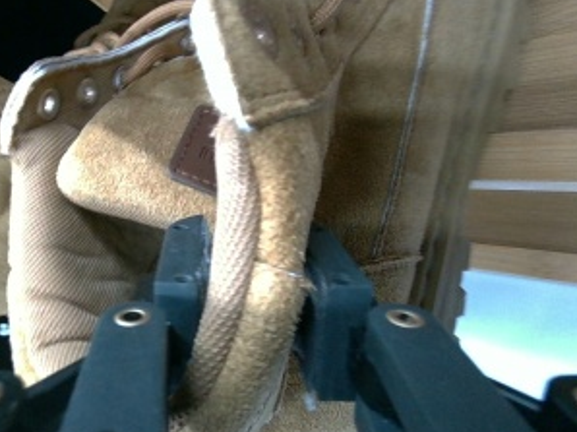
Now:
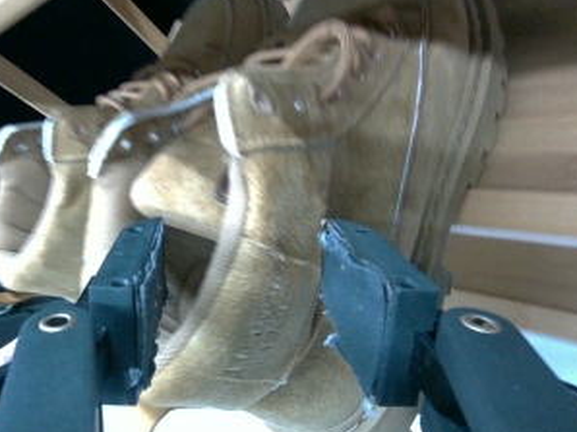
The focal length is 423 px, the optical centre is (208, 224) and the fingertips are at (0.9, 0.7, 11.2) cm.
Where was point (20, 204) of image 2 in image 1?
out of view
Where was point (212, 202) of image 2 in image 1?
[164, 183]
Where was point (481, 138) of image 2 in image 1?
[505, 74]
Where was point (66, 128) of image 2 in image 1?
out of view
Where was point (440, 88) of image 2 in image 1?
[455, 7]
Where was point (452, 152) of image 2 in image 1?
[474, 93]
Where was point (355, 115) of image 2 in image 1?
[346, 48]
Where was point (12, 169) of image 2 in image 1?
out of view
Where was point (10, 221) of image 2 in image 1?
out of view
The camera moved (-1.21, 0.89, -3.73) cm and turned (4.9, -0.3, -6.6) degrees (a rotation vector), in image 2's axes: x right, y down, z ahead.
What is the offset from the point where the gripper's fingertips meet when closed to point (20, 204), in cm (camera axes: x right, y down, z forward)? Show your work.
Match in image 1: out of view, so can't triangulate
Estimated depth ≈ 24.9 cm
Right of the camera = (x - centre x) * depth / focal length = (20 - 208) * 24.9 / 423 = -11.1 cm
Down from the camera = (y - centre y) * depth / focal length = (204 - 224) * 24.9 / 423 = -1.2 cm
From the fingertips = (right, down, depth) - fingertips = (-11.1, -1.2, 24.9) - (0.9, 0.7, 11.2) = (-12.0, -1.9, 13.7) cm
Between the fingers? no
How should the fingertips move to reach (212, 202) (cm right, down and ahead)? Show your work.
Match in image 1: (164, 183)
Lens distortion: small
Without the rotation = (164, 183) rotated by (-4.9, 0.3, 6.6) degrees = (169, 215)
Shift in x = 169 - 212 = -43 px
Pixels from centre = 169 - 208 = -39 px
Depth = (focal length * move right - pixels from centre * move ahead) / shift = (423 * (-1.21) - (-39) * (-3.73)) / (-43) = (-511.83 - 145.47) / (-43) = -657.3 / (-43) = 15.3 cm
Right of the camera = (x - centre x) * depth / focal length = (212 - 208) * 15.3 / 423 = 0.1 cm
Down from the camera = (y - centre y) * depth / focal length = (202 - 224) * 15.3 / 423 = -0.8 cm
From the fingertips = (right, down, depth) - fingertips = (0.1, -0.8, 15.3) - (0.9, 0.7, 11.2) = (-0.8, -1.5, 4.1) cm
Between the fingers? no
